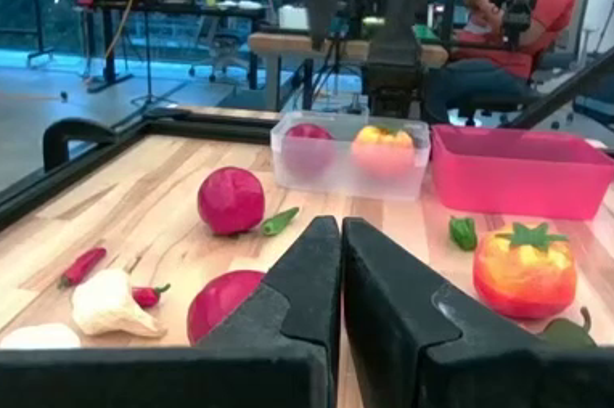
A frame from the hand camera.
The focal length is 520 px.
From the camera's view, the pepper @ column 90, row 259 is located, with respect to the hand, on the left.
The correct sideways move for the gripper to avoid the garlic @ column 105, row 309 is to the right.
